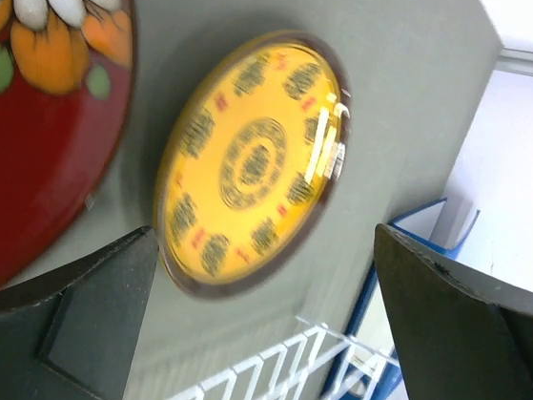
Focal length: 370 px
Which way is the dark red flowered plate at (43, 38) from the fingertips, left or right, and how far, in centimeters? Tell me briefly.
6 cm to the left or so.
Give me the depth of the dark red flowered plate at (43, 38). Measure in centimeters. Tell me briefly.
Estimated at 10 cm.
